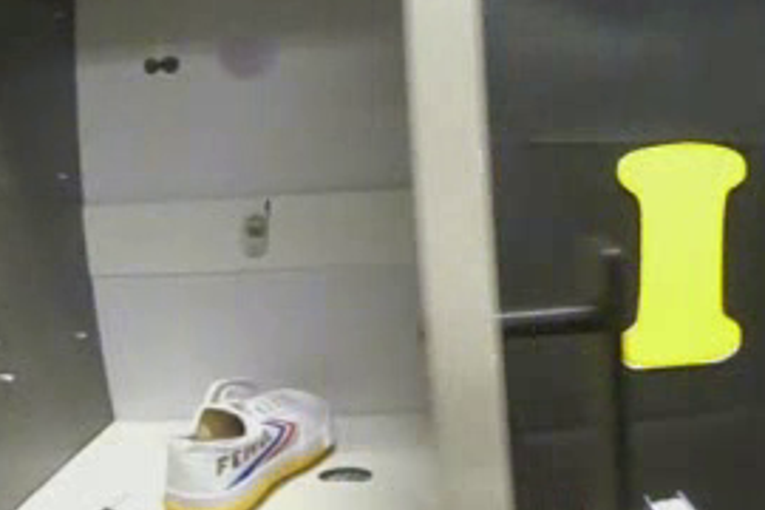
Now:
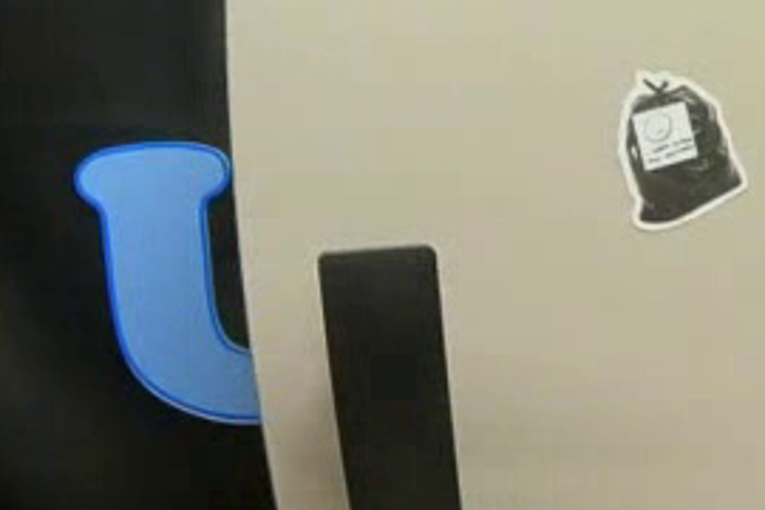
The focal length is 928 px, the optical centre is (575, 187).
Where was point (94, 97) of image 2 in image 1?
out of view
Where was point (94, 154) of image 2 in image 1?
out of view
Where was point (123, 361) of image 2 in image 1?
out of view
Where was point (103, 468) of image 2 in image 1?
out of view
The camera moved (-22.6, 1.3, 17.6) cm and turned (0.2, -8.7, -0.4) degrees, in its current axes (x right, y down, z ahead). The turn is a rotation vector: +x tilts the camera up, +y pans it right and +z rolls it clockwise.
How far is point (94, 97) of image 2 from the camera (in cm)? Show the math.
Same point in image 1: out of view, so can't triangulate
Depth: about 75.6 cm
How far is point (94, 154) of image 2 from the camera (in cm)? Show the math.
Same point in image 1: out of view, so can't triangulate
Depth: about 75.6 cm
